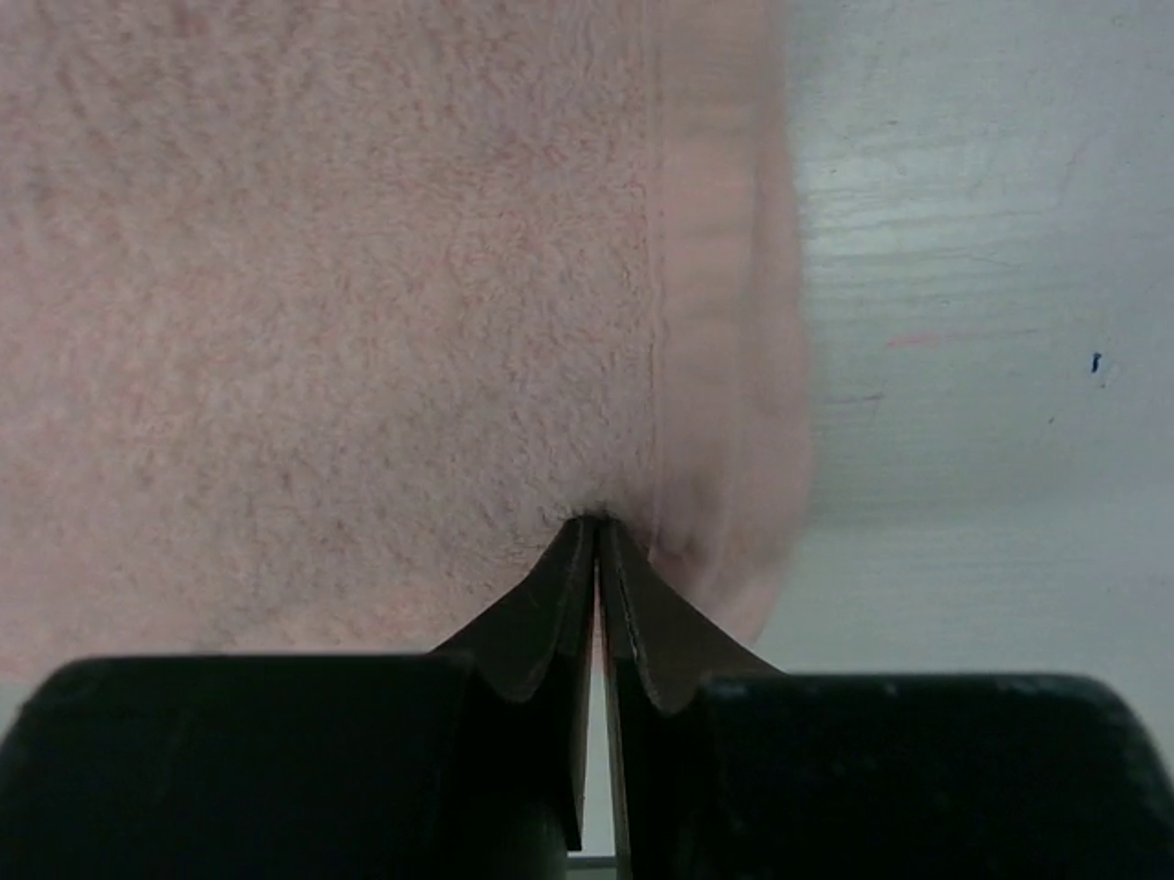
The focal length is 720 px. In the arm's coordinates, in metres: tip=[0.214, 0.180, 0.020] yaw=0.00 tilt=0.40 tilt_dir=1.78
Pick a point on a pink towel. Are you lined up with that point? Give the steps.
Pink towel: pixel (386, 285)
Spot straight below the gripper: (598, 519)
Gap right in the image ≈ -0.039 m
Gap up in the image ≈ 0.050 m
Image right, in the arm's axes = (cos(yaw), sin(yaw)) = (cos(0.00), sin(0.00)) = (1.000, 0.000)
Image up, in the arm's axes = (-sin(yaw), cos(yaw)) = (0.000, 1.000)
Move = gap right × image right + gap up × image up = -0.039 × (1.000, 0.000) + 0.050 × (0.000, 1.000) = (-0.039, 0.050) m
New position = tip + move = (0.214, 0.180) + (-0.039, 0.050) = (0.175, 0.230) m
Distance to move = √((-0.039)² + 0.050²) = 0.063 m
Lined up (within 0.02 m)? 0.063 ≥ 0.02, so no
